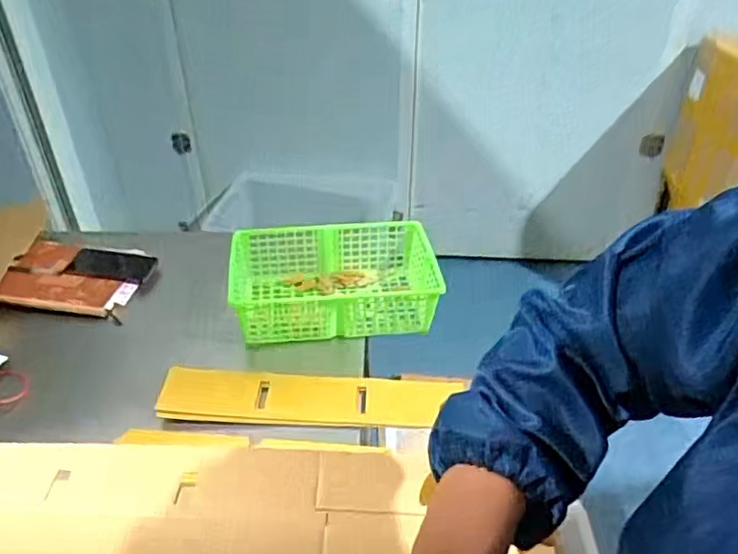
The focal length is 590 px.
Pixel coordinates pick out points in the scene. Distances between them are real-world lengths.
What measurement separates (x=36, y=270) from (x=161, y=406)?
0.437 metres

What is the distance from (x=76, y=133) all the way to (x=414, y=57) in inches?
47.95

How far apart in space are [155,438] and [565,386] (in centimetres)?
59.5

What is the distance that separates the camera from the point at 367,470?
0.645 meters

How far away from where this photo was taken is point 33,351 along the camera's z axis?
2.941ft

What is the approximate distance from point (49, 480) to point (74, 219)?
5.705ft

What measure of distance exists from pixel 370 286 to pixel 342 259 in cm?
8.8

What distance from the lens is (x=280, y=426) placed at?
0.800 m

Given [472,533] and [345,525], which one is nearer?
[472,533]

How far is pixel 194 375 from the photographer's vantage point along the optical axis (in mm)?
836

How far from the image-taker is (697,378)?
30.8cm

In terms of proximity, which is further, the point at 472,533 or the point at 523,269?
the point at 523,269

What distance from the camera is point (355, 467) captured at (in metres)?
0.645

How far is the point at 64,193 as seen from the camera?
2066 millimetres

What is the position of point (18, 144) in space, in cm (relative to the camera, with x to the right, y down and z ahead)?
(-120.0, -45.4, 197.4)

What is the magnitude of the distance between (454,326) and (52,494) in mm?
1706

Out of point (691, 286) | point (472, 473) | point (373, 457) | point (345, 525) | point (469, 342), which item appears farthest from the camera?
point (469, 342)

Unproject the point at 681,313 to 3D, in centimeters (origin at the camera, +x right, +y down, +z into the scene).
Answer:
(16.1, 1.9, 31.7)

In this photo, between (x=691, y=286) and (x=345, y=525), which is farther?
(x=345, y=525)

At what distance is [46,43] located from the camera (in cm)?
177.3

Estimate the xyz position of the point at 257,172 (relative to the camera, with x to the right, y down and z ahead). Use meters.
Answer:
(-0.369, -0.344, 1.940)

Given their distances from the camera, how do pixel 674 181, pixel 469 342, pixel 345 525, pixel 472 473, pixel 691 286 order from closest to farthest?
1. pixel 691 286
2. pixel 472 473
3. pixel 345 525
4. pixel 674 181
5. pixel 469 342

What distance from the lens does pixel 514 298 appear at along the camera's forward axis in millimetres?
2150
